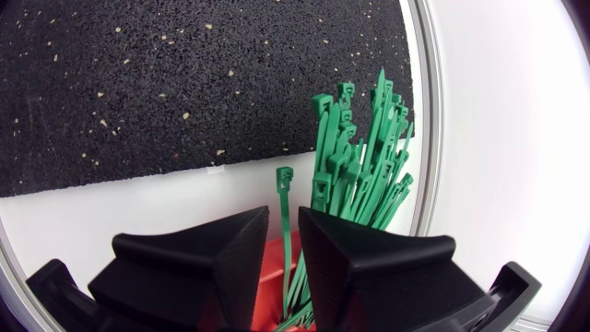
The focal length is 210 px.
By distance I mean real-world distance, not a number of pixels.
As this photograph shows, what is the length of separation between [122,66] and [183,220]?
129mm

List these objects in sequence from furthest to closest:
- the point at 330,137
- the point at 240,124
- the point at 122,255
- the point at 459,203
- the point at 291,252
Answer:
the point at 459,203 > the point at 240,124 > the point at 291,252 > the point at 330,137 > the point at 122,255

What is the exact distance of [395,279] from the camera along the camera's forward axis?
36 millimetres

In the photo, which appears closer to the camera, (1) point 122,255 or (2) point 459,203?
(1) point 122,255

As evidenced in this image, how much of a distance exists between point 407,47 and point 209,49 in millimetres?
315

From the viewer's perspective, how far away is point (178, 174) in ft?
0.48

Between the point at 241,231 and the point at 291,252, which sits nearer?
the point at 241,231

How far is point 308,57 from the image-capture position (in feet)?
0.59

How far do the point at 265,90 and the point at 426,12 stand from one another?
411mm

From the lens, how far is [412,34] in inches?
12.19

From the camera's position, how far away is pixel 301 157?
0.667 feet

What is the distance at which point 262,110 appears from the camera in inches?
6.49

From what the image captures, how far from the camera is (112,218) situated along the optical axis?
4.64 inches

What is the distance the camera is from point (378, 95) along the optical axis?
0.10 m

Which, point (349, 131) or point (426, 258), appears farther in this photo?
point (349, 131)

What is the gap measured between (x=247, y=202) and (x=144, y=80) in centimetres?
13.1

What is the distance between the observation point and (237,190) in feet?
0.57

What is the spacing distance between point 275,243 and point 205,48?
15.3 cm

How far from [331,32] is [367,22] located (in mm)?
77

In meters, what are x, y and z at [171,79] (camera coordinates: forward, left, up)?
(0.125, 0.081, 0.053)

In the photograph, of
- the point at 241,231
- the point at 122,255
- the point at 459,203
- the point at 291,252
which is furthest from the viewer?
the point at 459,203

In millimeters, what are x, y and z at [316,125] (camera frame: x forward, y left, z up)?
(195, -29, 28)

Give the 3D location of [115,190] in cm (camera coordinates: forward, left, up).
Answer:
(11.9, 12.9, -2.6)
